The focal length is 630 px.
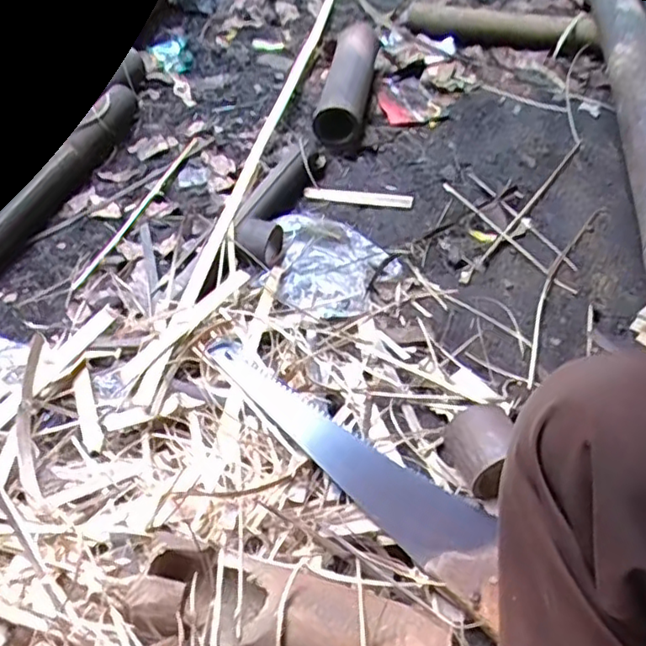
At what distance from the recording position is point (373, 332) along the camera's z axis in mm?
860

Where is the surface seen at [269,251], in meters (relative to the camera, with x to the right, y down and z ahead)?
(-0.078, -0.103, 0.922)

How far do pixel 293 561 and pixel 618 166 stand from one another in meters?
0.843

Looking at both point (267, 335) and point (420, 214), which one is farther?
point (420, 214)

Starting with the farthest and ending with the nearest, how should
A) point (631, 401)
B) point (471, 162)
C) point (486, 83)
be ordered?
point (486, 83) → point (471, 162) → point (631, 401)

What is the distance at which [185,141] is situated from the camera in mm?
1160

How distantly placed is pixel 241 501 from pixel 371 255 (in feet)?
1.463

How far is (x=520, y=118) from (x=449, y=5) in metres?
0.514

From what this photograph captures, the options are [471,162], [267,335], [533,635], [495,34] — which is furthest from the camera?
[495,34]

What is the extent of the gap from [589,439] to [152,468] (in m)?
0.538

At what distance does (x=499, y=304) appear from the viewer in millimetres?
885

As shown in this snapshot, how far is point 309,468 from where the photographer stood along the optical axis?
69.5cm

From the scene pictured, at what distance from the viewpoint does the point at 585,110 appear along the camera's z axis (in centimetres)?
126.6

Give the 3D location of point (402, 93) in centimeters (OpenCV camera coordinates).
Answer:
(16.0, -46.1, 127.4)

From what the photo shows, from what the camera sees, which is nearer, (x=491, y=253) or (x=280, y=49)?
(x=491, y=253)

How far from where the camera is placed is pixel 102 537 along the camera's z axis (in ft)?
2.128

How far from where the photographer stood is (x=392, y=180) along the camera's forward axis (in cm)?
108.2

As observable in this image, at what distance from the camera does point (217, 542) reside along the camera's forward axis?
635 mm

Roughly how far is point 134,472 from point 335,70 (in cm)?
88.1

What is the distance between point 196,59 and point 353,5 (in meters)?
0.412

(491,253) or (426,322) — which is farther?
(491,253)

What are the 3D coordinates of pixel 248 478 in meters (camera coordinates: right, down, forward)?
(-0.081, 0.169, 0.689)

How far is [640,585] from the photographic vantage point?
29.9 centimetres
